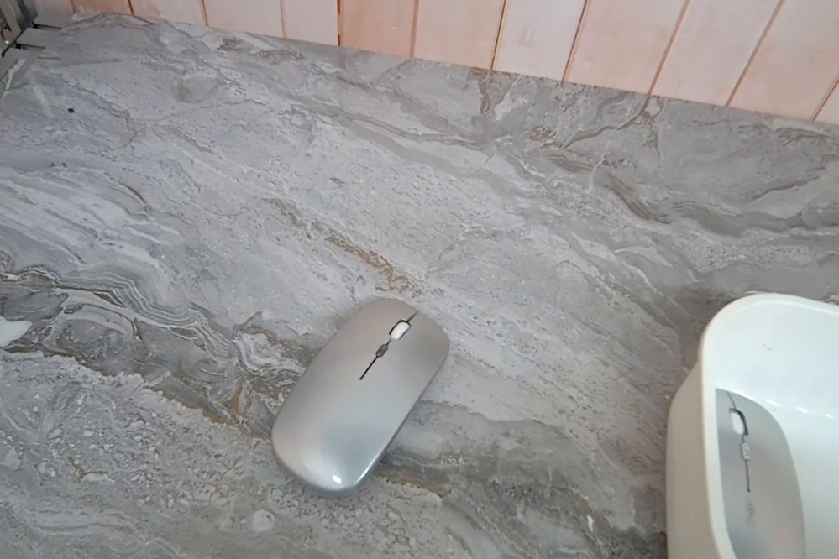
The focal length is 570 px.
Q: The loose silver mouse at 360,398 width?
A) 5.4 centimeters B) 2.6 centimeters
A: A
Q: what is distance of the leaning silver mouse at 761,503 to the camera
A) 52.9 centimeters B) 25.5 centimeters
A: B
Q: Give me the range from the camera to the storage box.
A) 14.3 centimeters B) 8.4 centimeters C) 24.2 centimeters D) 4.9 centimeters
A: C
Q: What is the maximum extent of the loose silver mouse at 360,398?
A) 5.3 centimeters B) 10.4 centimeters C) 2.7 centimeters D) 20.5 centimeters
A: B
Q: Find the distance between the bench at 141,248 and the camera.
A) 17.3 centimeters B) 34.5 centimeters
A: B
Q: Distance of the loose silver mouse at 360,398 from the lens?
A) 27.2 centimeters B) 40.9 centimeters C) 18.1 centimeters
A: A
